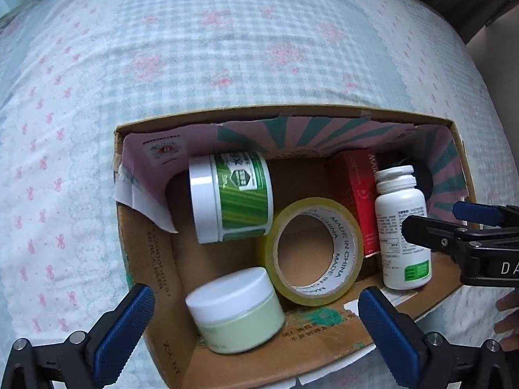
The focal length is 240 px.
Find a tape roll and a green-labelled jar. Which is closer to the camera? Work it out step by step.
Tape roll: pixel (313, 253), depth ≈ 24.0 cm
Green-labelled jar: pixel (230, 198), depth ≈ 16.0 cm
Depths: 16.0 < 24.0
Answer: green-labelled jar
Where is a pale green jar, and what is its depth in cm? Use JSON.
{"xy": [236, 312], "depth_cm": 15.7}
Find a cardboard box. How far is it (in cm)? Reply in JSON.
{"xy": [242, 375], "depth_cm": 13.5}
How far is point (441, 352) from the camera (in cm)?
5.4
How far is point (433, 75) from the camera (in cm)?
31.8
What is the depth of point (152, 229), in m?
0.163
